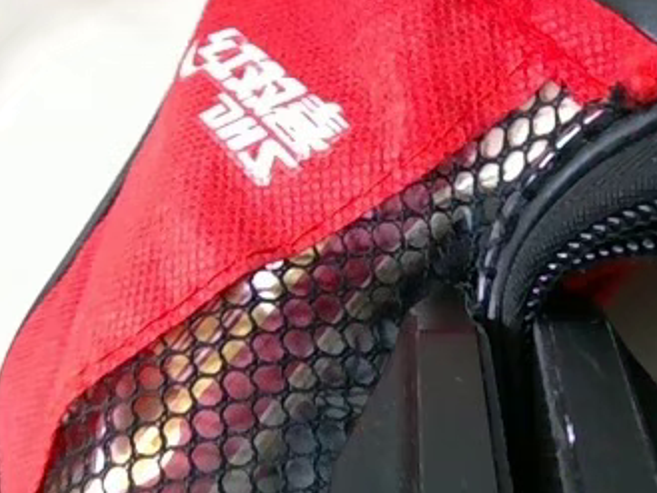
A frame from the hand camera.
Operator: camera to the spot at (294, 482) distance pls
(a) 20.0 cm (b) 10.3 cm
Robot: (b) 10.3 cm
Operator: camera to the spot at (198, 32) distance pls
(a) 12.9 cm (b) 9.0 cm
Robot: (a) 12.9 cm
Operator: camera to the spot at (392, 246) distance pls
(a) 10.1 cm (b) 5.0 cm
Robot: (a) 10.1 cm
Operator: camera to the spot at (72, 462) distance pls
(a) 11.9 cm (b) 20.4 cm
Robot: (a) 11.9 cm
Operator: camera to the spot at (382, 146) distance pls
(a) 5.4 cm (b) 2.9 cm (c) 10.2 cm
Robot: (c) 10.2 cm
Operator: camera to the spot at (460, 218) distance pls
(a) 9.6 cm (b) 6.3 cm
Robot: (a) 9.6 cm
